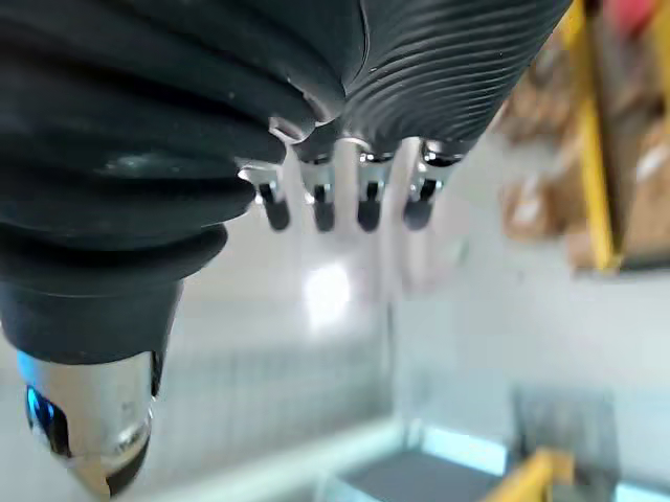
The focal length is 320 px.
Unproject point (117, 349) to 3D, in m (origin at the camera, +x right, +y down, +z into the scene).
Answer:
(-0.043, 0.018, 0.066)

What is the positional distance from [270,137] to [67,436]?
0.267 feet

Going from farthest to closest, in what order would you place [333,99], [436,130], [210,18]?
[436,130] → [333,99] → [210,18]

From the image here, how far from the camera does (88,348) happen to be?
2.44 inches

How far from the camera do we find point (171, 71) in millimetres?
45

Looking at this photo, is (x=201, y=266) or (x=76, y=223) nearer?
(x=76, y=223)

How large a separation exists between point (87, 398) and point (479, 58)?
0.363 ft

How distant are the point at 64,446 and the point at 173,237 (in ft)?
0.19

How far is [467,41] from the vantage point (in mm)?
62

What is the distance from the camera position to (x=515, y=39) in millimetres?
62

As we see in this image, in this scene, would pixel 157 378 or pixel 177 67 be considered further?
pixel 157 378

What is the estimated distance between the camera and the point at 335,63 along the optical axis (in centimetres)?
5.7

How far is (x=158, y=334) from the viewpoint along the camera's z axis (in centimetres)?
7.2

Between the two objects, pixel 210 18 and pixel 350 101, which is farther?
pixel 350 101

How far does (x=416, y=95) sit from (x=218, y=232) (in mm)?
57

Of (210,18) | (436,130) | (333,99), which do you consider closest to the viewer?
(210,18)

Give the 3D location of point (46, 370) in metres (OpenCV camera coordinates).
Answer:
(-0.057, 0.022, 0.063)

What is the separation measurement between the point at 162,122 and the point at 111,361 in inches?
1.99

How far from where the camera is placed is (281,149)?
6.5cm

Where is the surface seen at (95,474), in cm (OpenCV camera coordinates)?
(-5.7, 5.2, 7.6)

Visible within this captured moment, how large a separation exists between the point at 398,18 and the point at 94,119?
0.168 ft

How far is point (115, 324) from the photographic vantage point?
6.3cm

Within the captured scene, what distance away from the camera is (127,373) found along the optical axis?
0.232 ft
